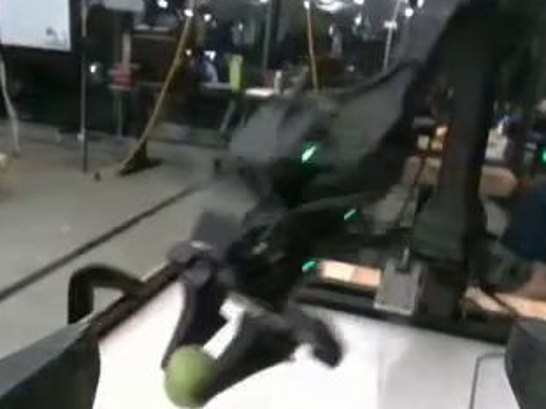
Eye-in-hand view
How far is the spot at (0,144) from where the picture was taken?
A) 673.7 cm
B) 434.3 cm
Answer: B) 434.3 cm
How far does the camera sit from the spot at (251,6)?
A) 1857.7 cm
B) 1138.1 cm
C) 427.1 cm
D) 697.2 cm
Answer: C) 427.1 cm
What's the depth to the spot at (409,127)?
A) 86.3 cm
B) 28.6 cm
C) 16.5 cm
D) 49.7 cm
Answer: D) 49.7 cm
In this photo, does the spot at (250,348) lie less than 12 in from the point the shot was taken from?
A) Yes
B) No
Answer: B) No
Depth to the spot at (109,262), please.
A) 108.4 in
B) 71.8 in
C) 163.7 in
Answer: A) 108.4 in
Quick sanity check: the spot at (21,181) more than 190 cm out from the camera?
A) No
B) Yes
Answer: B) Yes
